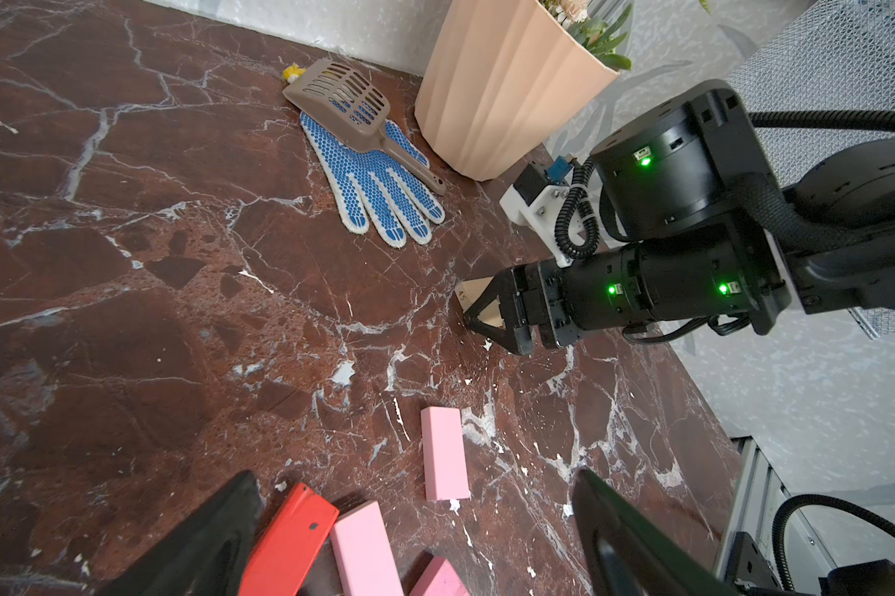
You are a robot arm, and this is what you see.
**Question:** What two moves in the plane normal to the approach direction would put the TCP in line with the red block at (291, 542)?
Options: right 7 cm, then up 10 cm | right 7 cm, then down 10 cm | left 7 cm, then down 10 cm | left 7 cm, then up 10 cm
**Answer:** left 7 cm, then down 10 cm

